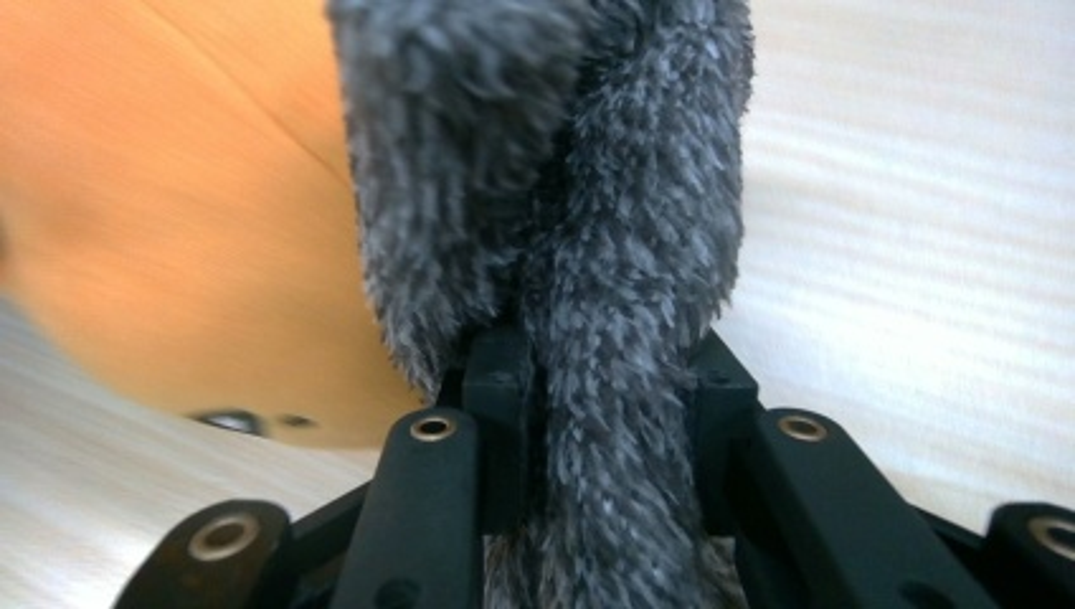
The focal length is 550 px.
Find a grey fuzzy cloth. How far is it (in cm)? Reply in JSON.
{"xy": [609, 196], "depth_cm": 7.9}
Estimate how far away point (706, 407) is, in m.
0.074
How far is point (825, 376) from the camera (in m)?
0.158
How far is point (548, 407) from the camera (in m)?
0.078
